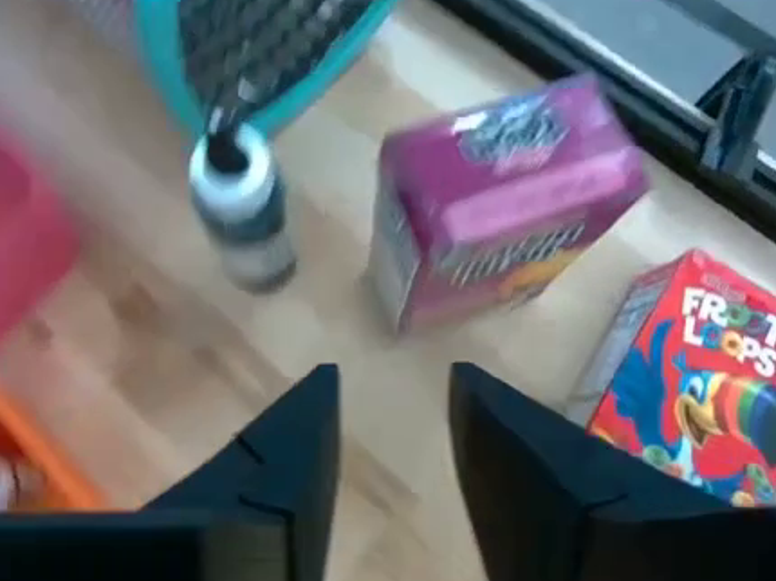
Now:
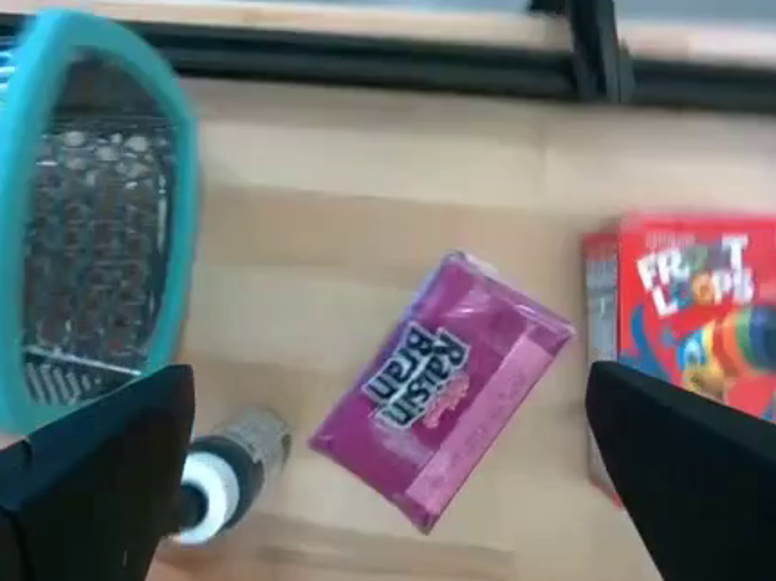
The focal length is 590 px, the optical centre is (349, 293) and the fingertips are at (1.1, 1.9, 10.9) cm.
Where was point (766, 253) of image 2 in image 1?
out of view
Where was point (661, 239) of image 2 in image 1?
[717, 283]
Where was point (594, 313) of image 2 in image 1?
[619, 326]
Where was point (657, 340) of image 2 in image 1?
[670, 357]
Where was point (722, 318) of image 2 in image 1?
[736, 375]
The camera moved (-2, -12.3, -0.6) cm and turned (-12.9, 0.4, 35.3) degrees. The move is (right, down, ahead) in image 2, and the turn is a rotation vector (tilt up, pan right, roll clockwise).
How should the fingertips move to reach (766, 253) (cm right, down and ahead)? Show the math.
Match in image 1: out of view, so can't triangulate
Depth by eye ≈ 23.4 cm
Right of the camera ≈ 16.8 cm
Down from the camera ≈ -1.6 cm
Offset = (right, down, depth) - fingertips = (16.8, -1.6, 23.4) - (1.1, 1.9, 10.9) = (15.7, -3.5, 12.5) cm
Is that point where the fingertips would close? no
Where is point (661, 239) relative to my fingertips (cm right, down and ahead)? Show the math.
Match in image 1: (717, 283)
Lens distortion: small
With the camera's turn undone = (717, 283) rotated by (12.9, -0.4, -35.3) degrees = (618, -72)
Shift in y = -72 - 239 = -311 px
Pixels from centre = -72 - 293 = -365 px
Depth = (focal length × move down - pixels from centre × move ahead) / shift = (590 × (-12.3) - (-365) × (-0.6)) / (-311) = (-7257 - 219) / (-311) = -7476 / (-311) = 24.0 cm
Right of the camera ≈ 12.8 cm
Down from the camera ≈ -2.3 cm
Offset = (right, down, depth) - fingertips = (12.8, -2.3, 24.0) - (1.1, 1.9, 10.9) = (11.7, -4.2, 13.1) cm
Is that point where the fingertips would close? no
